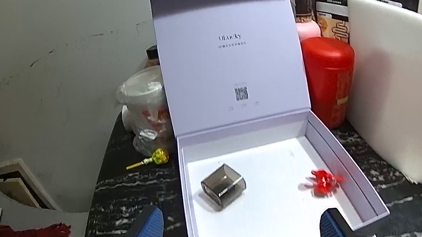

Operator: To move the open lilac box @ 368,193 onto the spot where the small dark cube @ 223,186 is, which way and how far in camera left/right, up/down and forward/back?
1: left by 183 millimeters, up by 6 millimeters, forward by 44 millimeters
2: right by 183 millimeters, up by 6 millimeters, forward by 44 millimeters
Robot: 1
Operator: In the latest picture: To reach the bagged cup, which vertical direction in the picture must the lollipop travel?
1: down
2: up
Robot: 2
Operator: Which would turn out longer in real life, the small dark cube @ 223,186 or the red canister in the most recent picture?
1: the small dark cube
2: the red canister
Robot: 2
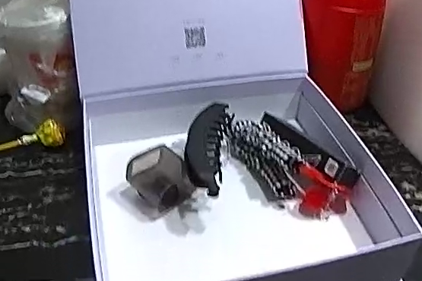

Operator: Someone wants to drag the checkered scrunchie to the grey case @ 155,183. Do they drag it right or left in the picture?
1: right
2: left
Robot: 2
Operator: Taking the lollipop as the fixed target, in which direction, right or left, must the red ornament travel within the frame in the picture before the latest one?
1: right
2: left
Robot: 2
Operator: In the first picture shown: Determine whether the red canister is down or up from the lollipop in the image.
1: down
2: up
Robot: 2
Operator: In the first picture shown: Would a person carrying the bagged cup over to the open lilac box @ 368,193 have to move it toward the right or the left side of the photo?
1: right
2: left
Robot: 1
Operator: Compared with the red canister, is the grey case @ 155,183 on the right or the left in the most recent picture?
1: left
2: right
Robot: 1
